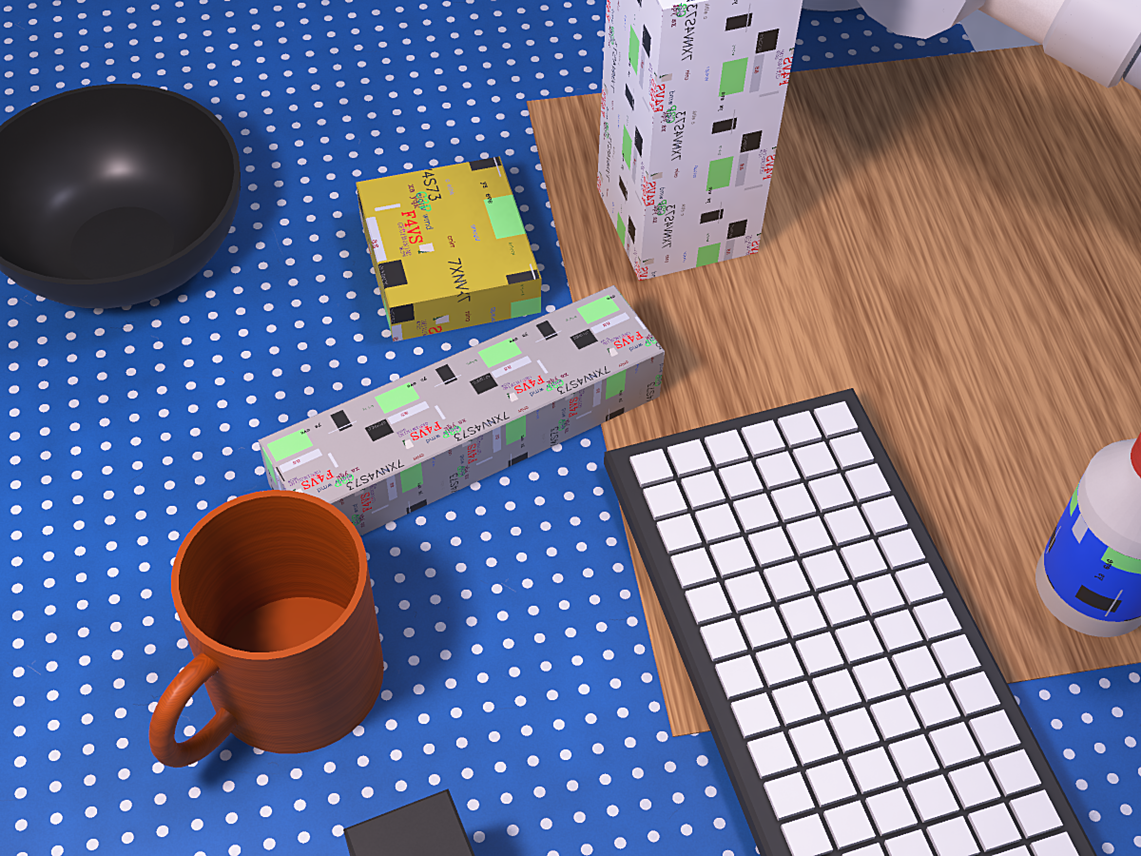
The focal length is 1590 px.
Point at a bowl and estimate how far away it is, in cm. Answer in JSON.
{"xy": [113, 194], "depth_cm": 86.2}
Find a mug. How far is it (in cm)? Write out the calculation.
Location: (269, 603)
Endpoints: (242, 496), (272, 751)
Apparent span = √((272 − 242)² + (751 − 496)²) = 257 px
Real span ≈ 11.3 cm
Distance = focal length × real span / apparent span = 1590 × 11.3 / 257 = 69.9 cm
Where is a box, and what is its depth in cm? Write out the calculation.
Location: (449, 248)
Endpoints: (372, 262), (525, 232)
Apparent span = √((525 − 372)² + (262 − 232)²) = 156 px
Real span ≈ 8.0 cm
Distance = focal length × real span / apparent span = 1590 × 8.0 / 156 = 81.5 cm
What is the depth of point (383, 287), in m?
0.802
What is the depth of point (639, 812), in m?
0.675
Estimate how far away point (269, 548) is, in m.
0.687
